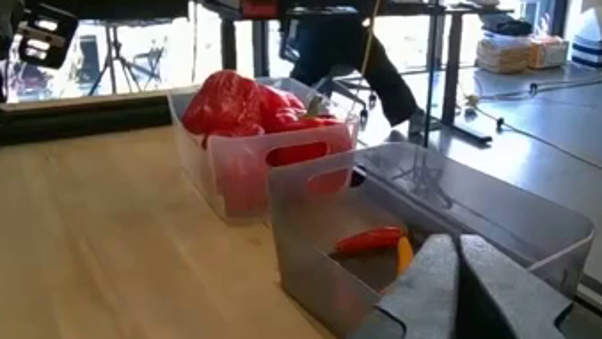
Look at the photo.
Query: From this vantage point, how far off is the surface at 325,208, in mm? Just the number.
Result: 497
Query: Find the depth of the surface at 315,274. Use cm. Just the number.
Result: 37.4
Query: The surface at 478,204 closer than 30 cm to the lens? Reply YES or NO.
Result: NO
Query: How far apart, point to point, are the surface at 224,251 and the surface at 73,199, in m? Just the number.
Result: 0.176
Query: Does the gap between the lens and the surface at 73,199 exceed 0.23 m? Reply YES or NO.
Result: YES
